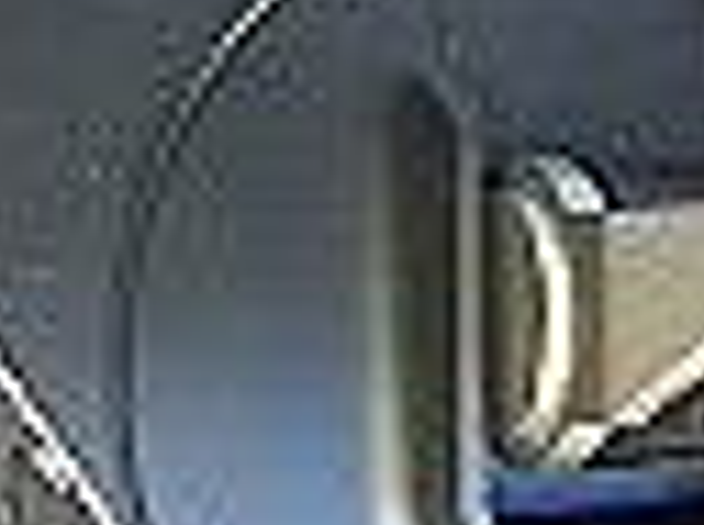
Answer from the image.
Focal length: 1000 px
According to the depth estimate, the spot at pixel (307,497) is 40.3 centimetres from the camera.
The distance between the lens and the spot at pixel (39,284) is 38.9 centimetres.
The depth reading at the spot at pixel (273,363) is 40.8 centimetres.
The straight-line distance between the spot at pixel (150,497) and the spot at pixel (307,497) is 6.1 centimetres.
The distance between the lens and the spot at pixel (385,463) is 41.0 centimetres.
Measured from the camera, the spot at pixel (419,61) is 44.5 centimetres away.
